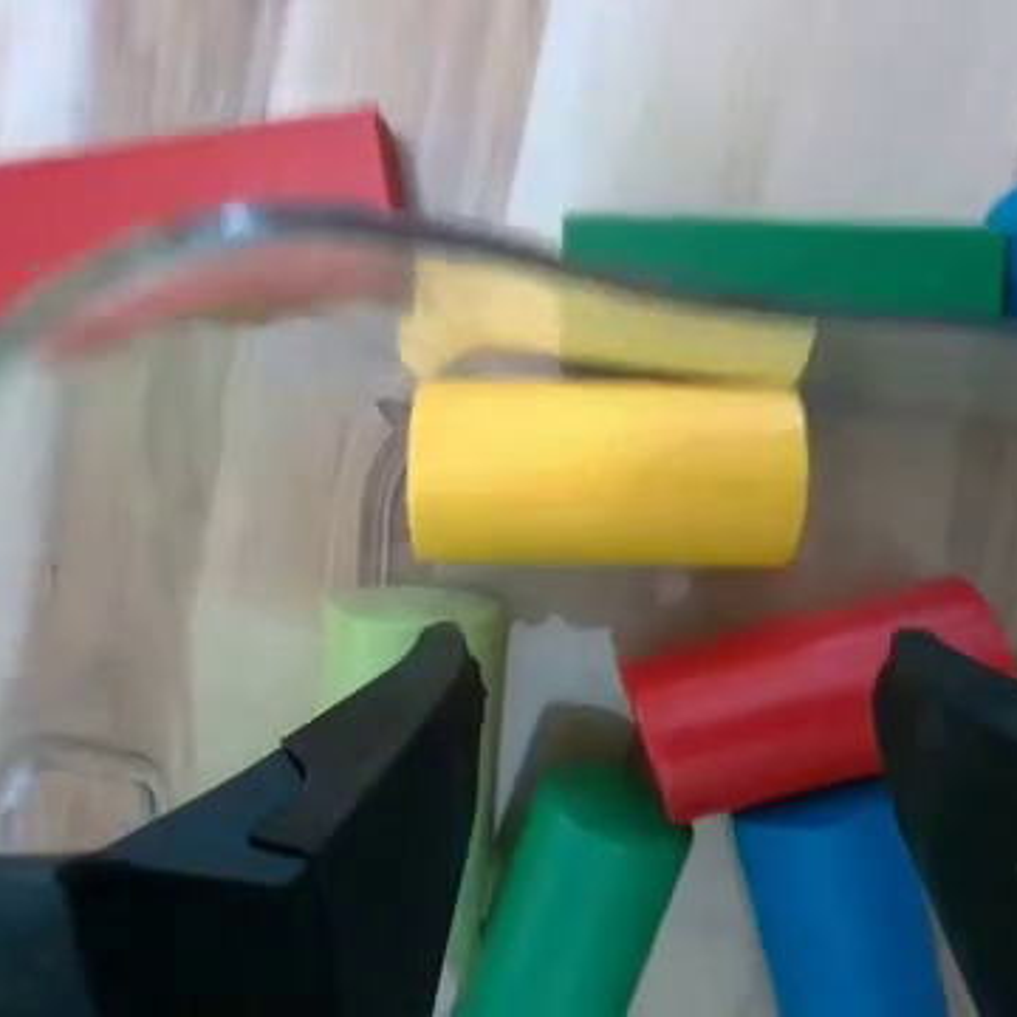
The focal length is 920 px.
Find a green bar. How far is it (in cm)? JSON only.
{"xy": [597, 857], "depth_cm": 14.3}
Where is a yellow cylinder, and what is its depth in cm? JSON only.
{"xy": [566, 470], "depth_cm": 13.5}
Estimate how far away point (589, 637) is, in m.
0.170
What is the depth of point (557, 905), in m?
0.143
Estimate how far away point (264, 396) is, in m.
0.162
